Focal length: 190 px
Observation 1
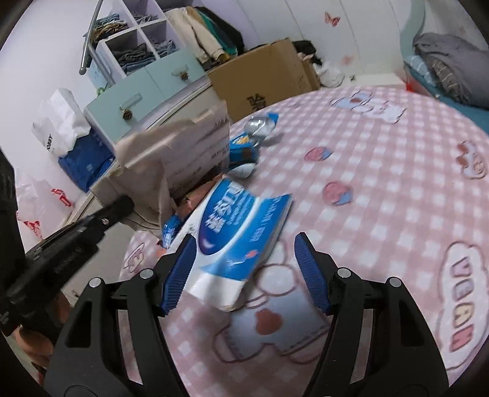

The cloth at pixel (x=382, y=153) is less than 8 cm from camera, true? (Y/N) N
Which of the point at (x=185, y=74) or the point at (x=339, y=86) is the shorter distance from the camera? point at (x=185, y=74)
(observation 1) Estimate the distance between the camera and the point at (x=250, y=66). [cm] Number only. 79.2
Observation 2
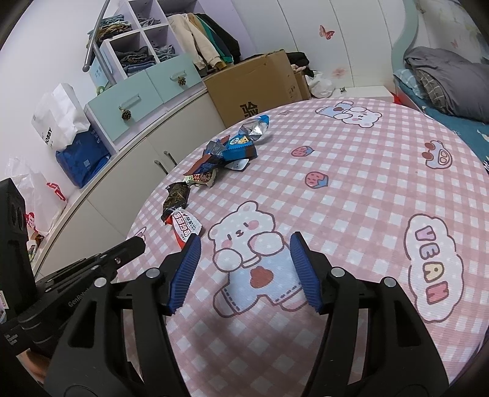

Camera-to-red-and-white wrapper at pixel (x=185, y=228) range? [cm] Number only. 22.0
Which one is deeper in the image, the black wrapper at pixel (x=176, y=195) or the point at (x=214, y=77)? point at (x=214, y=77)
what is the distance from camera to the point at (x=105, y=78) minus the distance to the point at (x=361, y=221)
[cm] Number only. 56.1
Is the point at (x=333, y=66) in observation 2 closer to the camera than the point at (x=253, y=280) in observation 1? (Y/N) N
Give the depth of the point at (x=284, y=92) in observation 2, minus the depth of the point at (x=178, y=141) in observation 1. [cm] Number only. 72.3
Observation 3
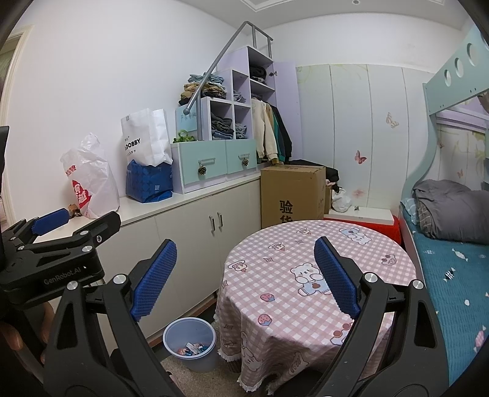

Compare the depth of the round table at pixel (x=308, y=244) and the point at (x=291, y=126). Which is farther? point at (x=291, y=126)
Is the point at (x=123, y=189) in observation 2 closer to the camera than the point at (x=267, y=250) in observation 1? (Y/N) N
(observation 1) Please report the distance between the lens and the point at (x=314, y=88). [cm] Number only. 108.6
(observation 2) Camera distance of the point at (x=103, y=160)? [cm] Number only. 70.2
